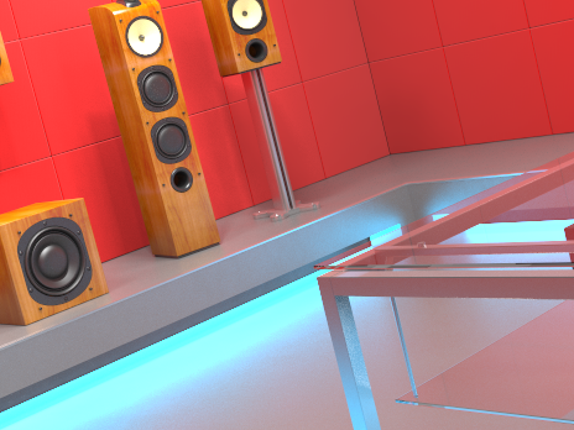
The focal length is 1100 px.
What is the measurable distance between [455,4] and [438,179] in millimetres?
1102

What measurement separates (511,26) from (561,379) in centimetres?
394

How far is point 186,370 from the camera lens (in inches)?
144

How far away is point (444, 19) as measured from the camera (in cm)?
539

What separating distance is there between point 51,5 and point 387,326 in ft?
6.70

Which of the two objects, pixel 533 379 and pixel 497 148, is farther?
pixel 497 148

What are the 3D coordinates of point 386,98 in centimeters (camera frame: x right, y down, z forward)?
(52, -61, 580)

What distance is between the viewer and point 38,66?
14.7ft

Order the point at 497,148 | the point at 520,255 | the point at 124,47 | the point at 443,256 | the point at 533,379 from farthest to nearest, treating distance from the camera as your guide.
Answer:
the point at 497,148 → the point at 124,47 → the point at 533,379 → the point at 443,256 → the point at 520,255

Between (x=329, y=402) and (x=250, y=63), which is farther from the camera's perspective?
(x=250, y=63)

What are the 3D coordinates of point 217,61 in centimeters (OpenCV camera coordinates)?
(-30, -67, 473)

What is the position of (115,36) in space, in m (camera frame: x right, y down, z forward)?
(-0.66, -0.69, 4.19)

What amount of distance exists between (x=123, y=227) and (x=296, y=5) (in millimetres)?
1537

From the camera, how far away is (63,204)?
3.84 m

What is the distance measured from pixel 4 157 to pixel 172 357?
1166mm

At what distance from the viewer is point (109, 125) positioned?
471 cm

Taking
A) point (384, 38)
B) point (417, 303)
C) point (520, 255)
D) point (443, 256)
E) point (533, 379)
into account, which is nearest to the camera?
point (520, 255)

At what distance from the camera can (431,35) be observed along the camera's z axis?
548 cm

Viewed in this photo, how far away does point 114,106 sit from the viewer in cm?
438

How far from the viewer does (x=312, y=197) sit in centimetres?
507

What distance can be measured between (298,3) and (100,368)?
2375 mm

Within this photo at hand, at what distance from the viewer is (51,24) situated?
454cm

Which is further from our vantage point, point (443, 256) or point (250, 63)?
point (250, 63)
